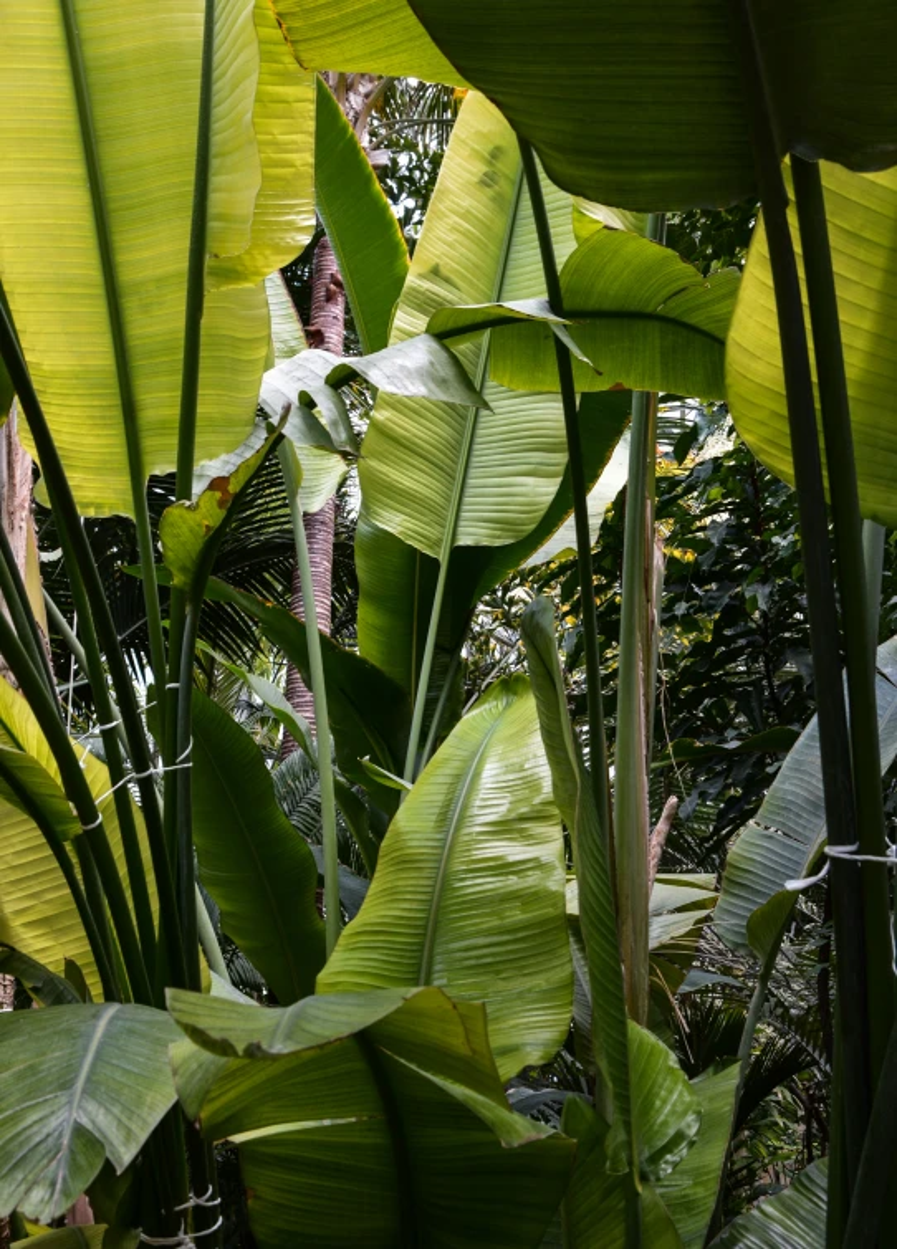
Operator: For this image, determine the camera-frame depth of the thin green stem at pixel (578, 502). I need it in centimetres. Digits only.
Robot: 285.5
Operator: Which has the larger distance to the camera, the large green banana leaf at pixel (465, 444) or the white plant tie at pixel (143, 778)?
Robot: large green banana leaf
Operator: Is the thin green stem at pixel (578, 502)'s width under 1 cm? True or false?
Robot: false
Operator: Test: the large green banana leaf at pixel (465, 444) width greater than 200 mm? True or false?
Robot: true
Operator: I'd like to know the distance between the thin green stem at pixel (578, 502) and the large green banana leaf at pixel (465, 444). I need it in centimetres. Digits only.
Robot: 134.4
